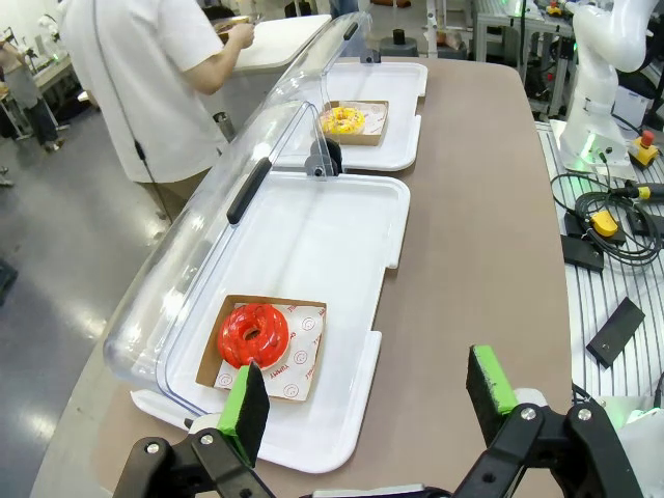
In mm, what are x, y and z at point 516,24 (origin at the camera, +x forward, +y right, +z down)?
(1730, 1084, -1351)

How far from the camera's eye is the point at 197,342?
484 millimetres

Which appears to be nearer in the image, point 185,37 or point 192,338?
point 192,338

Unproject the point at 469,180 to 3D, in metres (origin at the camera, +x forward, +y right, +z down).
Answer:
(0.622, 0.242, -0.130)

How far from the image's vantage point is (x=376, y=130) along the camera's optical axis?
72.3 cm

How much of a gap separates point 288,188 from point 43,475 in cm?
166.5

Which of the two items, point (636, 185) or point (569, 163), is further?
point (569, 163)

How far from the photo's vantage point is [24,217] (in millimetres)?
2370

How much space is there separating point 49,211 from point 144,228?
1146mm

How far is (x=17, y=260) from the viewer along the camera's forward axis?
2.04 metres

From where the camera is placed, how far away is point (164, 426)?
1.347 ft

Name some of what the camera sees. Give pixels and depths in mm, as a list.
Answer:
- red donut (253, 335): 456 mm
- paper liner (300, 348): 460 mm

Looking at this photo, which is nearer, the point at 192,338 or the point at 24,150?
the point at 192,338

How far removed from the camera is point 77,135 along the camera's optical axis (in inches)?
122.95

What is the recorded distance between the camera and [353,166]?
25.46 inches

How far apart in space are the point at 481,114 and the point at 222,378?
727mm

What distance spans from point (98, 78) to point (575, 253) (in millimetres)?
1096

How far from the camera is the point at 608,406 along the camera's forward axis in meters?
0.45
